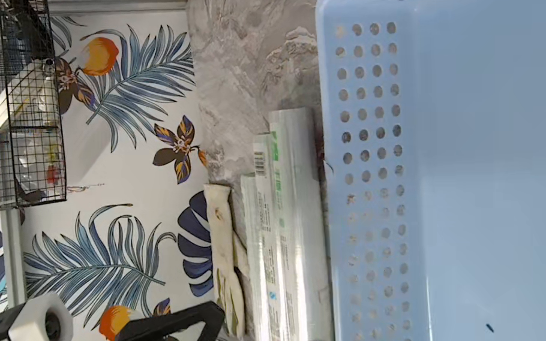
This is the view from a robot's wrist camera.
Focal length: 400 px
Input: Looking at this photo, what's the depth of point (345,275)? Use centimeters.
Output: The distance from the camera to point (345,275) is 32.8 cm.
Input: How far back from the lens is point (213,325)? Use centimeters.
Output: Point (213,325) lies at roughly 29.5 cm from the camera.
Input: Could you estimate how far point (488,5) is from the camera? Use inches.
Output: The camera sees point (488,5) at a depth of 11.2 in.
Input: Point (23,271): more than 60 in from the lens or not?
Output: No
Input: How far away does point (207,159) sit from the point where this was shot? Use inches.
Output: Looking through the camera, point (207,159) is about 31.6 in away.
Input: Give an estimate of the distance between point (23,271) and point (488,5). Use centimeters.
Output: Measured point to point, point (23,271) and point (488,5) are 81.5 cm apart.
